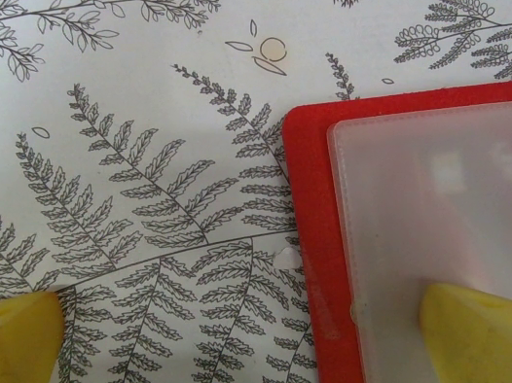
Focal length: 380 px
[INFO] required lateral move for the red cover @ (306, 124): Right.
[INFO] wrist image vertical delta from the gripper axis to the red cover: 3.8 centimetres up.
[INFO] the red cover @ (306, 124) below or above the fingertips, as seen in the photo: Above.
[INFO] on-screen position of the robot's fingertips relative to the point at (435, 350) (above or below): Above.
